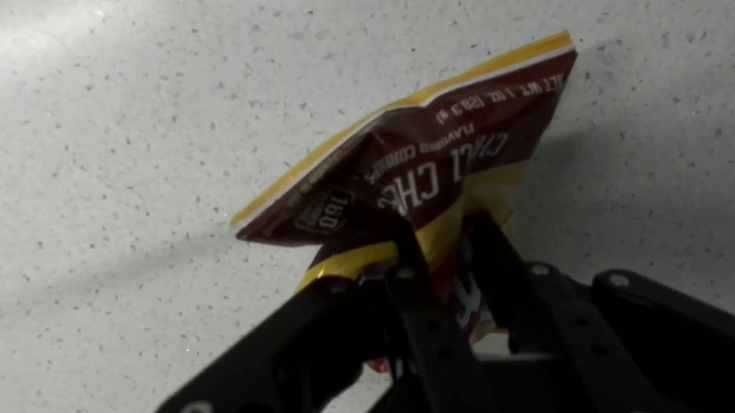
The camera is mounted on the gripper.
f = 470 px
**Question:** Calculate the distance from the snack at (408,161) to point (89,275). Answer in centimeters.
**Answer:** 17.5

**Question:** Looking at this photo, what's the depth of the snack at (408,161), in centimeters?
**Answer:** 13.8

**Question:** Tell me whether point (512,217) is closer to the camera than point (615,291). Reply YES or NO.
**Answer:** NO.

